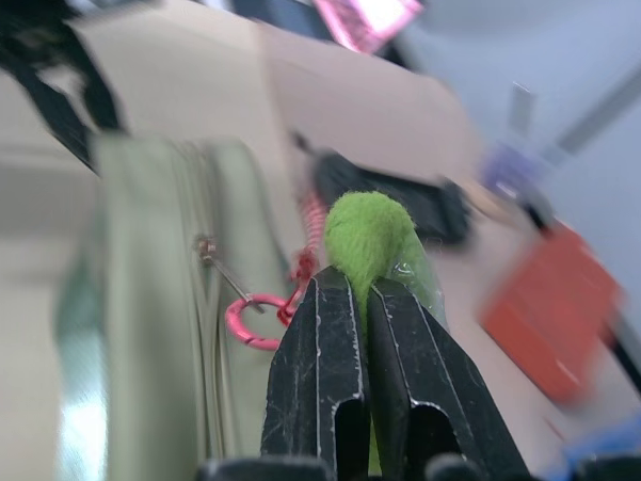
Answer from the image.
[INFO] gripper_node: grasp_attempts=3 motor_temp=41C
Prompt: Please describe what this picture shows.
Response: A black gripper holds a fuzzy bright green object beside a pale green zippered case, with various blurred items on a light surface in the background.

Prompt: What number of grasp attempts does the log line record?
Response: 3 attempts

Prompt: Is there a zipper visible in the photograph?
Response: Yes, there is.

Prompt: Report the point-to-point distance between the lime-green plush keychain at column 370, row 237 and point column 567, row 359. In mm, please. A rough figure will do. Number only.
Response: 433

